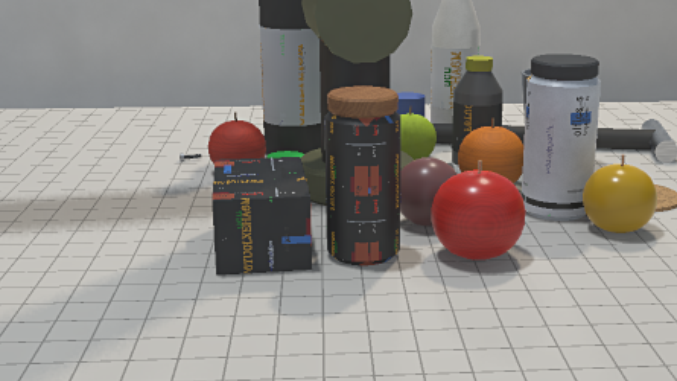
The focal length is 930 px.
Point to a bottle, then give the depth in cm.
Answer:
(475,101), 102.4 cm

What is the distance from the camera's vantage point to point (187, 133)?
121.5cm

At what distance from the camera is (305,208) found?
749mm

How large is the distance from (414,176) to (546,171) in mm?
127

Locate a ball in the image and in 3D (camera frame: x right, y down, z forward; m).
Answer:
(422, 188), at (0.075, -0.002, 0.828)

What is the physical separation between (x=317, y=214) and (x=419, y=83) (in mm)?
622

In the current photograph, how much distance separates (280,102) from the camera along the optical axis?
1071 mm

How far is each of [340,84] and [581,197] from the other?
0.26 metres

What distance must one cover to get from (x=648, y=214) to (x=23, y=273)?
0.53 m

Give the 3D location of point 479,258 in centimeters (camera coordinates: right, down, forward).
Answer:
(11.7, 5.6, 76.4)

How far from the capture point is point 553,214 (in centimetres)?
86.5

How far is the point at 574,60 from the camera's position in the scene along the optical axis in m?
0.85

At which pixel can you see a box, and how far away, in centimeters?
[260, 215], 74.7 centimeters

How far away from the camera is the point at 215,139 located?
1.01 metres

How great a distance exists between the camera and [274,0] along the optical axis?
103.9cm

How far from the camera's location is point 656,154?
1.06 metres

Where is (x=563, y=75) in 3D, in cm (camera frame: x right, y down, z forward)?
(20.2, -10.3, 82.8)
